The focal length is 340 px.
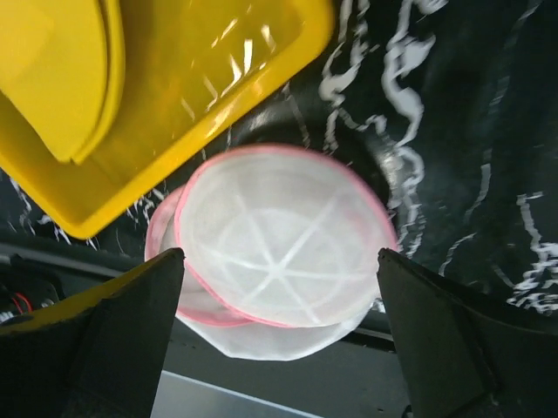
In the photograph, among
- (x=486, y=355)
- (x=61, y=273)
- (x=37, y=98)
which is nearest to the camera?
(x=486, y=355)

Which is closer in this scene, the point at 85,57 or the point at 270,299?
the point at 85,57

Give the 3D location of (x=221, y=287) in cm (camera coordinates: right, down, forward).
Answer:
(-4.7, 5.8, 26.2)

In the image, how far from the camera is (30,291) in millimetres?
417

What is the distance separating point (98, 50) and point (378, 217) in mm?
198

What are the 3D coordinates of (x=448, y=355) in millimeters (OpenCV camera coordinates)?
(43, 37, 87)

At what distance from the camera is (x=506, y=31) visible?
0.601ft

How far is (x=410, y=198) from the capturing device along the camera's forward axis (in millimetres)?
239

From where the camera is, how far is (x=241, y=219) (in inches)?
9.05

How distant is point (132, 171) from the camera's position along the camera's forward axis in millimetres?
293

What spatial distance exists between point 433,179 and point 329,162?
7.5cm

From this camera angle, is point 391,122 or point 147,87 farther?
point 147,87

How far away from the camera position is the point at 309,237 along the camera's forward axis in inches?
9.05

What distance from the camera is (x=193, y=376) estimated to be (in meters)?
0.404

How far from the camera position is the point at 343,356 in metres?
0.323

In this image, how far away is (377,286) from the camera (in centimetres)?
24.3

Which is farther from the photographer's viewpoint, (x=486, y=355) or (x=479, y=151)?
(x=479, y=151)

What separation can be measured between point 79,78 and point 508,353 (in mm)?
251

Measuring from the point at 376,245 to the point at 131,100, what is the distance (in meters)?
0.213

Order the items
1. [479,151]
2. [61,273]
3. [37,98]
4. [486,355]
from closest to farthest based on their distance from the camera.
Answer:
1. [486,355]
2. [479,151]
3. [37,98]
4. [61,273]

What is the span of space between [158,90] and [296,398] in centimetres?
33.3

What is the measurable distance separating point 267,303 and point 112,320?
178 millimetres

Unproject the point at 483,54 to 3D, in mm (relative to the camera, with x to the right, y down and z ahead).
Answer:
(113, -89, 190)
